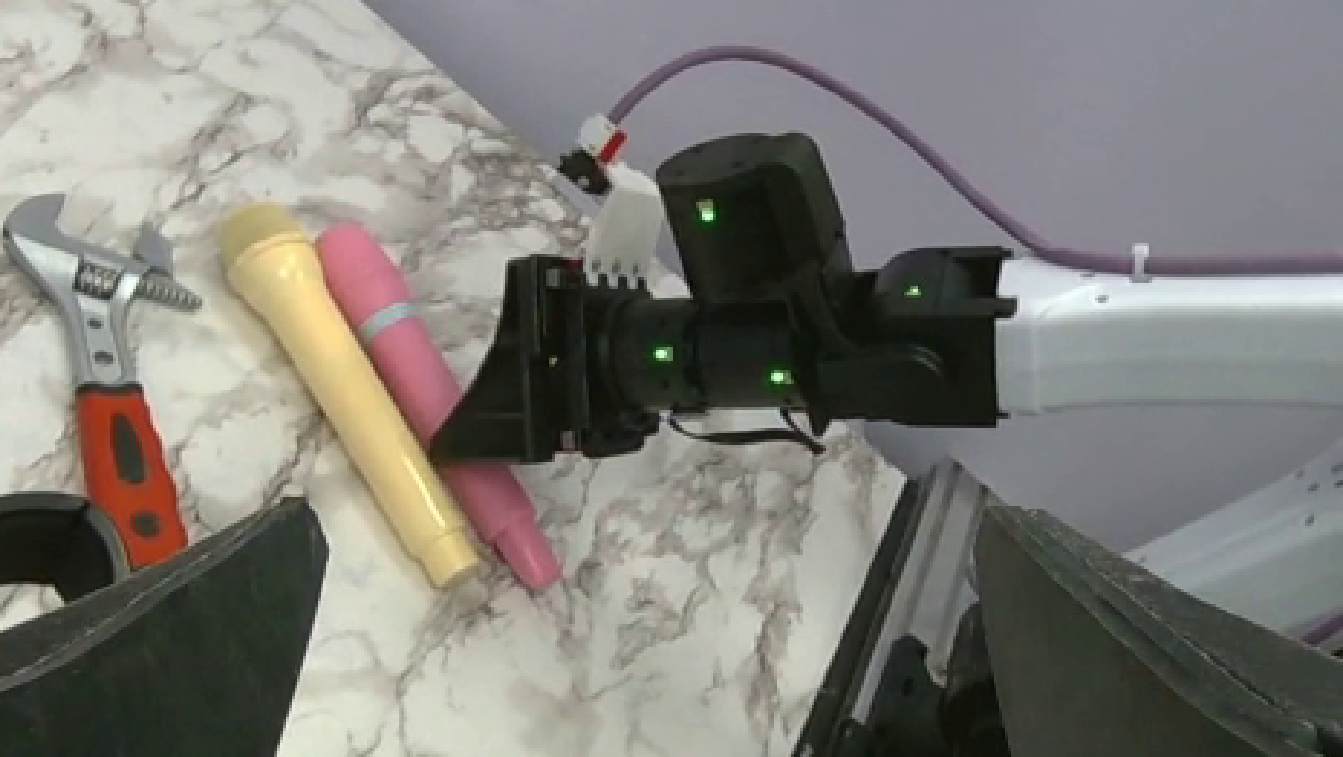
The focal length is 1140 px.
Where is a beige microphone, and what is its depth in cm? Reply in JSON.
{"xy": [270, 258], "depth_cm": 59.7}
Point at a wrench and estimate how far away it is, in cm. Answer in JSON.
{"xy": [90, 281], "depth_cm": 56.0}
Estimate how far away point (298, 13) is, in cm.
80.8
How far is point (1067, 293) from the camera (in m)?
0.468
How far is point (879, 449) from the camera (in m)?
0.933
